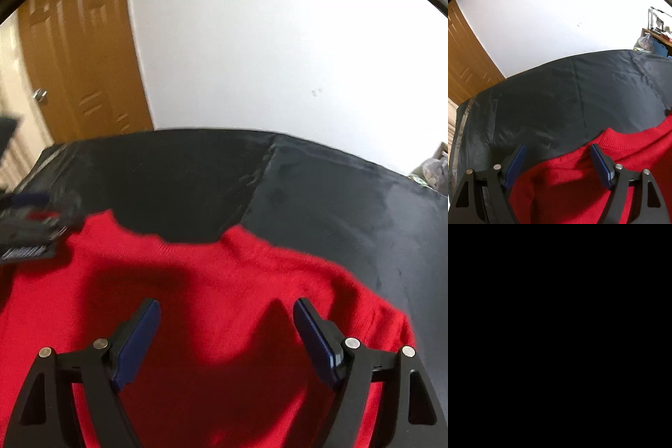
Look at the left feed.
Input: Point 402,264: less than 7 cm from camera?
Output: Nope.
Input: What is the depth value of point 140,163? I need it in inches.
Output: Close to 10.8 in.
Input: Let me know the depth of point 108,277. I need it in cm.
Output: Roughly 15.0 cm.
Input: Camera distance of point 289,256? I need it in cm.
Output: Depth: 15.0 cm.
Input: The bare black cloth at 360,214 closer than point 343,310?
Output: Nope.
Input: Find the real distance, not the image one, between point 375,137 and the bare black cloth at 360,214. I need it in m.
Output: About 1.319 m.
